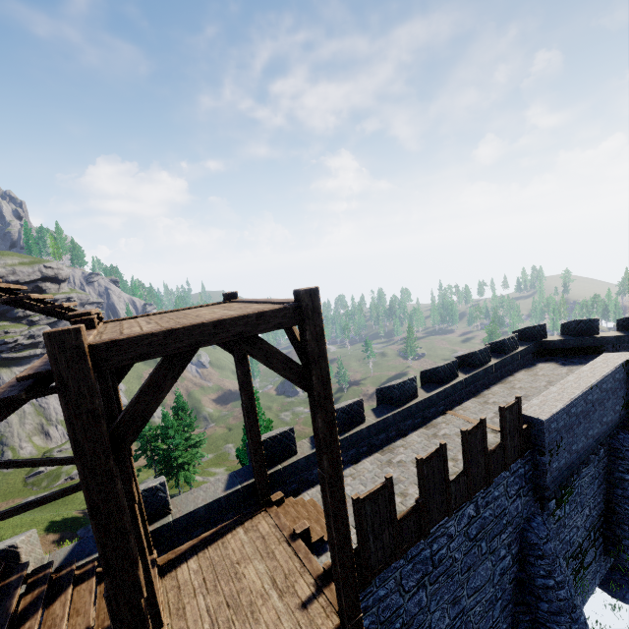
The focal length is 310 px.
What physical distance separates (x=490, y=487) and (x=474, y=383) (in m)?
6.28

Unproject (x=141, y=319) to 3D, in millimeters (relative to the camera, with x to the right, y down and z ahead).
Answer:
(-3436, 107, 6230)

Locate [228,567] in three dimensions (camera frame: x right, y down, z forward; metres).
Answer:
(-1.94, 5.71, 7.10)

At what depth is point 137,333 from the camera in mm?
3613

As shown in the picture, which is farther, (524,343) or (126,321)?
(524,343)

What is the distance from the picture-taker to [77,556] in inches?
295

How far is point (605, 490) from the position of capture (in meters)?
15.4

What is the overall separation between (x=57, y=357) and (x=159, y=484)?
265 inches

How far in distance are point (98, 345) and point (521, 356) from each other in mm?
20325

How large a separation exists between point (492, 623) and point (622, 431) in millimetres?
11441

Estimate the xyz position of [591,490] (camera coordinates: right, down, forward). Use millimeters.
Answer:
(12659, 8072, 14391)

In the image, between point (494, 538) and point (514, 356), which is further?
point (514, 356)

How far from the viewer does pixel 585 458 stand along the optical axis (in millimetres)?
12773

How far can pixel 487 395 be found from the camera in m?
15.1

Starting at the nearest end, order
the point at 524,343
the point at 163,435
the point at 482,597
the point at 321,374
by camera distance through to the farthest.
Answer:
the point at 321,374
the point at 482,597
the point at 524,343
the point at 163,435

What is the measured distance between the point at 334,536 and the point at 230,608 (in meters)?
3.12

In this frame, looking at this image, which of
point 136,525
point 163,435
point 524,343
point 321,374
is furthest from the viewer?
point 163,435

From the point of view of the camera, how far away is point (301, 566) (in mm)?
6879

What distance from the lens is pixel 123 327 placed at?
515cm

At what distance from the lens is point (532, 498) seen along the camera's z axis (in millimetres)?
11422

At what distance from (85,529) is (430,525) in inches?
1675

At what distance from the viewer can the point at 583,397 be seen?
1222 cm
